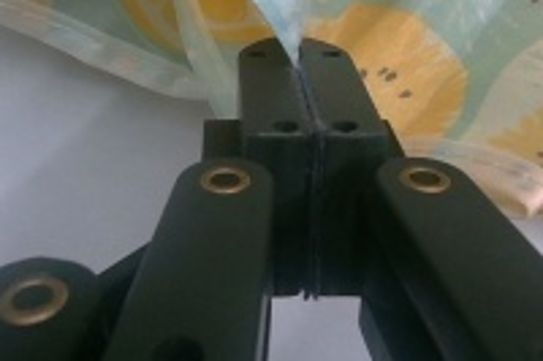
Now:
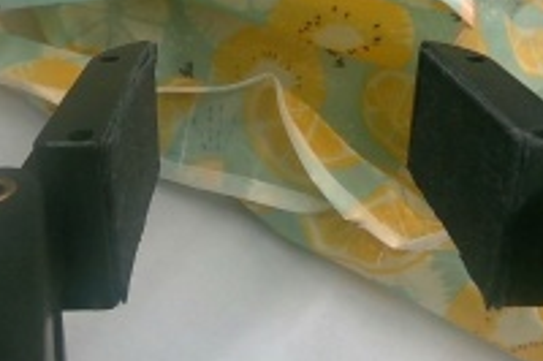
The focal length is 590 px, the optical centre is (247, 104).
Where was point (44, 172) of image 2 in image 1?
on the gripper
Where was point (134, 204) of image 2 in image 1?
on the gripper
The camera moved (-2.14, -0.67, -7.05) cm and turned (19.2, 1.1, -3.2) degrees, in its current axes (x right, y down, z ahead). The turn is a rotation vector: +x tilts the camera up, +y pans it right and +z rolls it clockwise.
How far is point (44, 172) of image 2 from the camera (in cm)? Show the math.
Same point in image 1: it moves with the camera, so can't triangulate
Depth ~ 7.7 cm
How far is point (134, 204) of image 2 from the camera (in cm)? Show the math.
Same point in image 1: it moves with the camera, so can't triangulate
Depth ~ 8.9 cm
